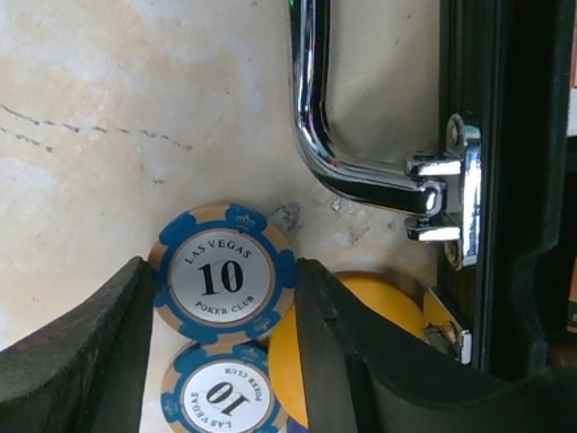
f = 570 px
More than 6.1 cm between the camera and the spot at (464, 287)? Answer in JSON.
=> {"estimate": true}
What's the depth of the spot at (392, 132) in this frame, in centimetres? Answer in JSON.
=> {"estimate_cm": 15.2}
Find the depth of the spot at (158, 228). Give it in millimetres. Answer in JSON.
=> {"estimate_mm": 153}
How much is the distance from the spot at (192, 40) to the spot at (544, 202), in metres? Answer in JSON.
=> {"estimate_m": 0.087}
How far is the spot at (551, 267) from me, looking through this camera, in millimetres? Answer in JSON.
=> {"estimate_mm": 129}
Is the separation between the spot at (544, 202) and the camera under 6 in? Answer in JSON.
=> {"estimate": true}
